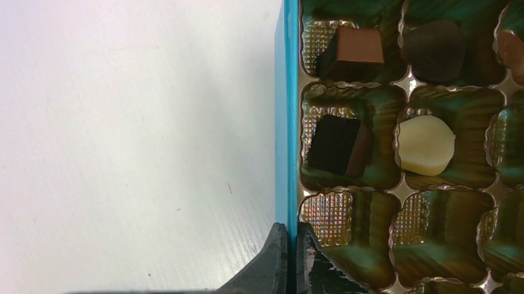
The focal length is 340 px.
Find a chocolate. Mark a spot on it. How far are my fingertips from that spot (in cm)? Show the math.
Where the fingertips would meet: at (294, 229), depth ≈ 14.9 cm
Chocolate: at (340, 148), depth ≈ 19.5 cm
Forward = object depth − fingertip depth = 19.5 − 14.9 = 4.6 cm
Right of the fingertips ≈ 2.6 cm
Down from the fingertips ≈ -4.1 cm
Distance = √(forward² + right² + down²) = √(4.6² + 2.6² + (-4.1)²) = 6.7 cm
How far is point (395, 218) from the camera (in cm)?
20.5
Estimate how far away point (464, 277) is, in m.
0.201
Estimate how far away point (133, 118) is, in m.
0.234
